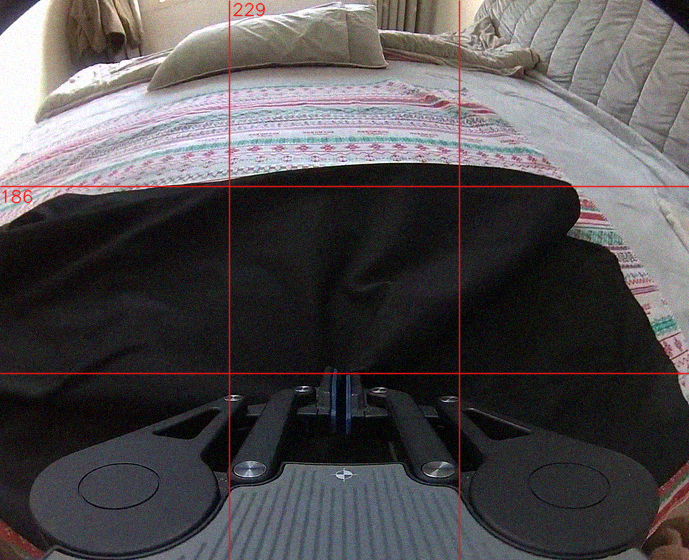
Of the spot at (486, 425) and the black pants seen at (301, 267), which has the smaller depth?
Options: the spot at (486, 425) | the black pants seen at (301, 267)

the spot at (486, 425)

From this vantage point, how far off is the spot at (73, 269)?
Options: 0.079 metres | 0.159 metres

0.159 metres

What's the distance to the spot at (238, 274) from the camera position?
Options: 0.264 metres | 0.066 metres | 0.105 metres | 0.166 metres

0.166 metres

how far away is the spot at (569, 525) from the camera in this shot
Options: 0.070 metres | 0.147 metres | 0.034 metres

0.034 metres

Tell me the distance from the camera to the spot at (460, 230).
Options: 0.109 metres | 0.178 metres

0.178 metres

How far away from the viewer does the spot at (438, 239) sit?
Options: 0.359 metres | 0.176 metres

0.176 metres

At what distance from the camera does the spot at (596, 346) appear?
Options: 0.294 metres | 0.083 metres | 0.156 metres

0.156 metres

